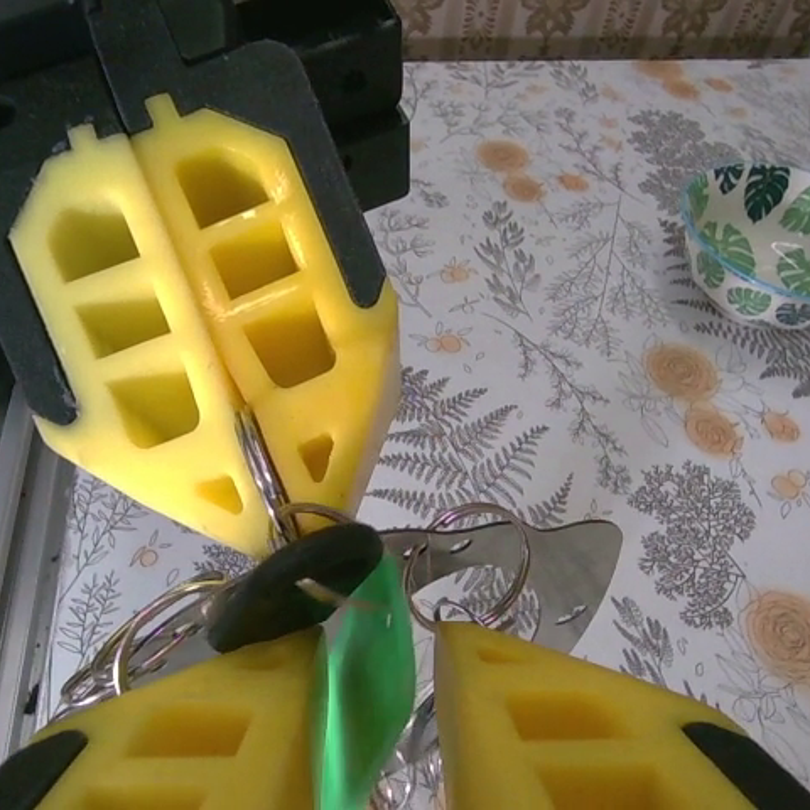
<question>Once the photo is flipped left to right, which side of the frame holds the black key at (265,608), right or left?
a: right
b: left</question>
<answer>a: right</answer>
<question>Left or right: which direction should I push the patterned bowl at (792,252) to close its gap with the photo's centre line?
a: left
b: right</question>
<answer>a: left</answer>
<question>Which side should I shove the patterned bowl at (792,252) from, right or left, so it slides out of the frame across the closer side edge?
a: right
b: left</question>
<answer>b: left</answer>
